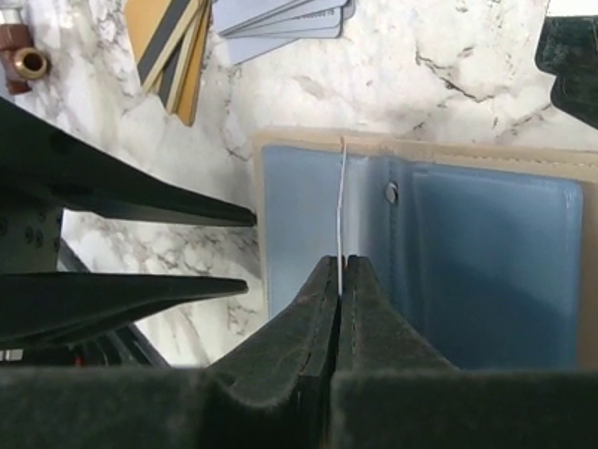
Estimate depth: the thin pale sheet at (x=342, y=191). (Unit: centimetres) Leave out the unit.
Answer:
16.6
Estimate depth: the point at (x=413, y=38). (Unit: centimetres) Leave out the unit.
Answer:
15.9
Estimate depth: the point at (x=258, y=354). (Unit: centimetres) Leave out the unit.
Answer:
8.8
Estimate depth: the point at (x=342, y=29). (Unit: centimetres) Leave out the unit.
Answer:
18.5
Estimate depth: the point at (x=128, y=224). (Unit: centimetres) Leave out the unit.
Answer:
39.7
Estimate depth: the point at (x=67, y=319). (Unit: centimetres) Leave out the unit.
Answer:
19.5
